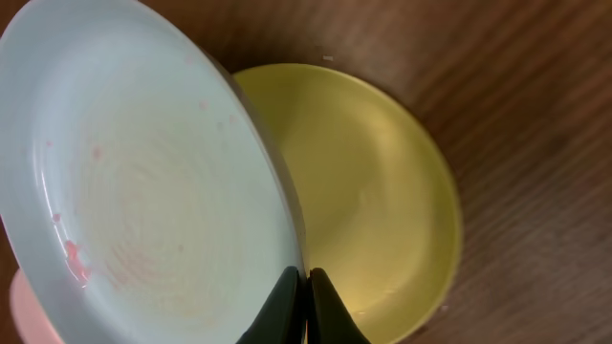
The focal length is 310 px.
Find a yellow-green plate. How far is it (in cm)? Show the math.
Position in the image: (368, 168)
Opposite edges: (319, 66), (420, 324)
Size in the image = √((420 - 319)² + (324 - 66)²) = 277 px
Physical size ≈ 15.0 cm
Depth = focal length · physical size / size in the image = 310 · 15.0 / 277 = 16.8 cm
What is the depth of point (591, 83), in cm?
13.3
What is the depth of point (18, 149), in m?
0.135
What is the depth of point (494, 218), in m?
0.160
